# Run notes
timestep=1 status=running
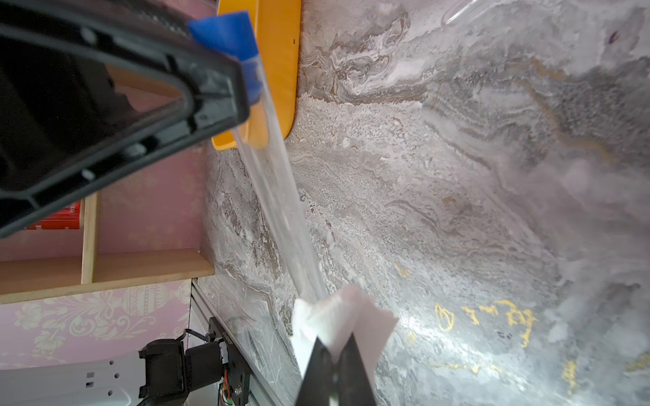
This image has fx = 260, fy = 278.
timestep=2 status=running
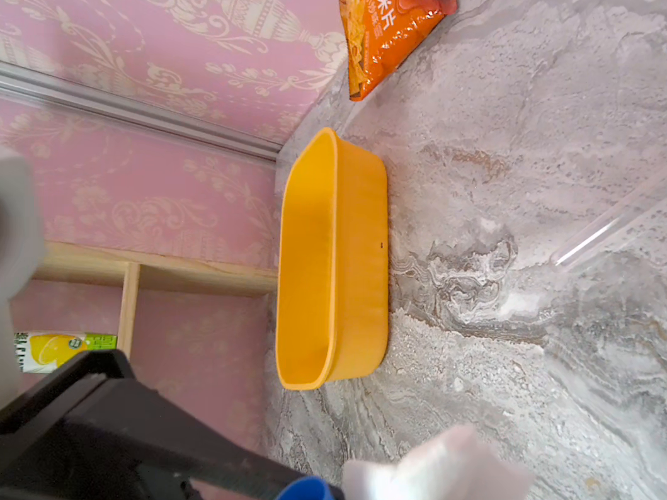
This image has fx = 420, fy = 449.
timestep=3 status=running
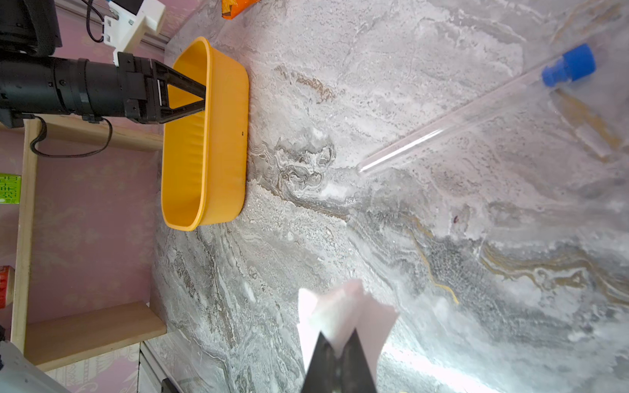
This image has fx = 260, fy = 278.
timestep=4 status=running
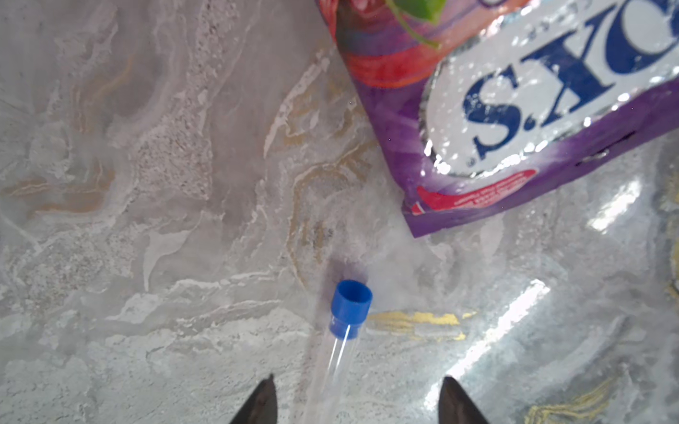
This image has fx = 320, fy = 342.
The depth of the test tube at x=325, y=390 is 15.3 centimetres.
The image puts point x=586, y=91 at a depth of 8.1 centimetres.
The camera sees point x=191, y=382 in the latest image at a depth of 16.9 centimetres.
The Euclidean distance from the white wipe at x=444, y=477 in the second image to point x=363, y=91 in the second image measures 44.3 centimetres.
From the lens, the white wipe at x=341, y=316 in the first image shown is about 8.6 centimetres away.
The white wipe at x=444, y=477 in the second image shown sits 7.5 centimetres from the camera.
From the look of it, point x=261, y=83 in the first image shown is 7.7 centimetres from the camera.
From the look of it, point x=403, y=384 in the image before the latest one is 20.1 centimetres from the camera.
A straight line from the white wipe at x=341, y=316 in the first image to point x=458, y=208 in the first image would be 12.6 centimetres long.
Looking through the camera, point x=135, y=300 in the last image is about 15.8 centimetres away.
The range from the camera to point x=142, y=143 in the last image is 13.4 centimetres.
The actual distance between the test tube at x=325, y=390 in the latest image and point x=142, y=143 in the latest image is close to 12.9 centimetres.
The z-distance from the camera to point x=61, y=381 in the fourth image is 18.2 centimetres.
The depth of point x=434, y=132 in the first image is 18.9 centimetres.
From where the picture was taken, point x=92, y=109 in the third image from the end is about 81.5 centimetres away.
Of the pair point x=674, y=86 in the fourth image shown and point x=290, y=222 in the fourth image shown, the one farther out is point x=290, y=222 in the fourth image shown.
